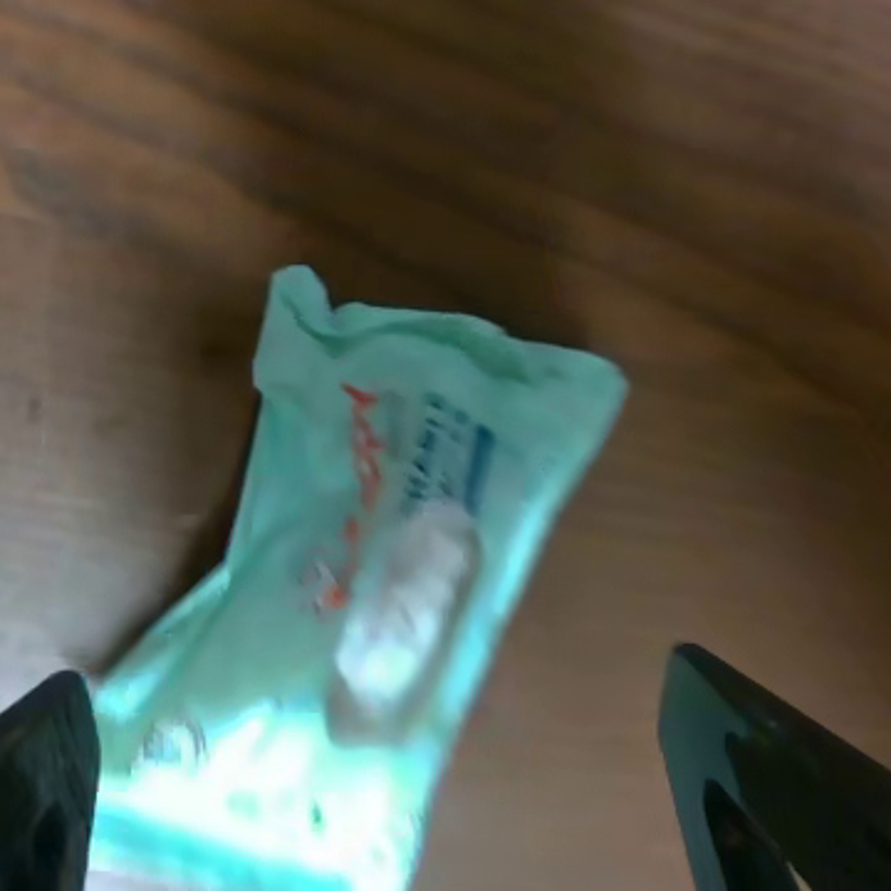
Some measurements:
Quick one: fingertip distance to the crinkled turquoise plastic packet, in inches? Roughly is fine.
2 inches
